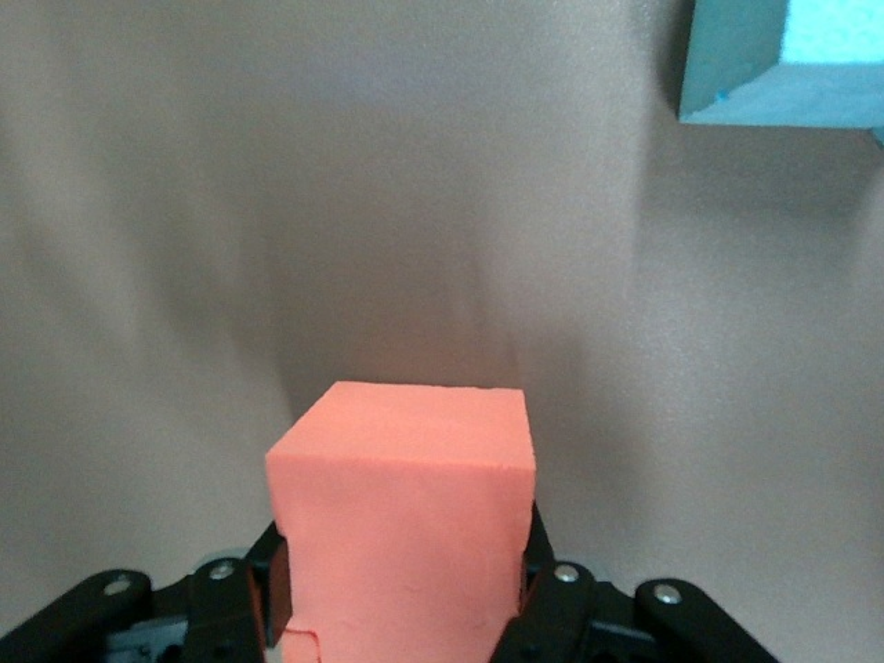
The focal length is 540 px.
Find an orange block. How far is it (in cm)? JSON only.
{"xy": [404, 482], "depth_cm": 11.7}
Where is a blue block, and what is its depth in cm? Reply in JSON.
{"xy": [788, 62], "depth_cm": 9.4}
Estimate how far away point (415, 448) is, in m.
0.122
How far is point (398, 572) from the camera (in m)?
0.123
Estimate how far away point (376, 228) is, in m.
0.169
